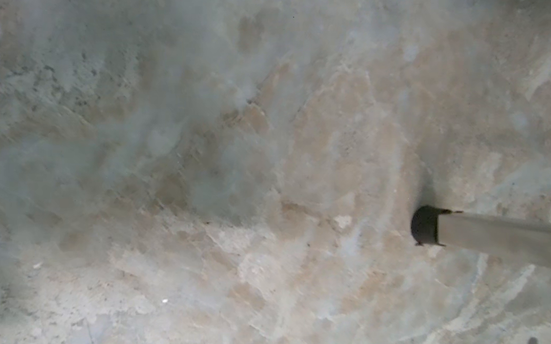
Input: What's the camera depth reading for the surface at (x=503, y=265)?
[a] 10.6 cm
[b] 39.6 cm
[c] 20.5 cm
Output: c
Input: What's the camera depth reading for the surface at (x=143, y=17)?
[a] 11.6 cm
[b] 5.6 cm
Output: a
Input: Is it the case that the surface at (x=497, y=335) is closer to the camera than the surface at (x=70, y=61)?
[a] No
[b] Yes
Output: a
